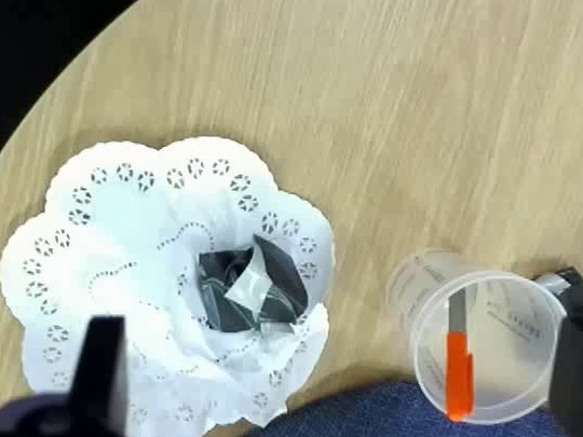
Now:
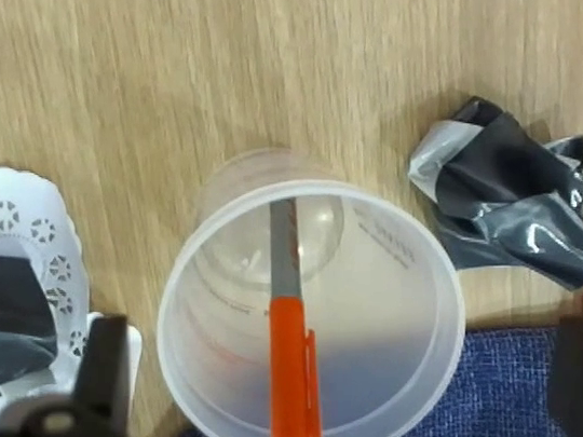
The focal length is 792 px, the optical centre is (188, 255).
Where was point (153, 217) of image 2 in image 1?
[371, 263]
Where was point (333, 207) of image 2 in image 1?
[471, 296]
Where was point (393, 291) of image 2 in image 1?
[509, 351]
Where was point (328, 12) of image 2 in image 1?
[516, 191]
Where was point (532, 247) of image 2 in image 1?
hidden
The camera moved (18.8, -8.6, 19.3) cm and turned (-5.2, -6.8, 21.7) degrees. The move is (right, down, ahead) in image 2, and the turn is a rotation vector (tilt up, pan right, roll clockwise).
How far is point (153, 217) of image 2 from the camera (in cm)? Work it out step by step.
In image 1: (371, 263)
Lens distortion: small
With the camera's turn undone = (371, 263) rotated by (5.2, 6.8, -21.7) degrees = (448, 102)
Shift in x = 448 - 153 = 295 px
Pixels from centre = 448 - 188 = 260 px
Depth = (focal length * move right - pixels from centre * move ahead) / shift = (792 * 18.8 - 260 * 19.3) / 295 = (14889.6 - 5018) / 295 = 9871.6 / 295 = 33.5 cm
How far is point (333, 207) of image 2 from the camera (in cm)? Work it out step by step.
In image 1: (471, 296)
Lens distortion: small
With the camera's turn undone = (471, 296) rotated by (5.2, 6.8, -21.7) degrees = (563, 94)
Shift in x = 563 - 333 = 230 px
Pixels from centre = 563 - 188 = 375 px
Depth = (focal length * move right - pixels from centre * move ahead) / shift = (792 * 18.8 - 375 * 19.3) / 230 = (14889.6 - 7237.5) / 230 = 7652.1 / 230 = 33.3 cm
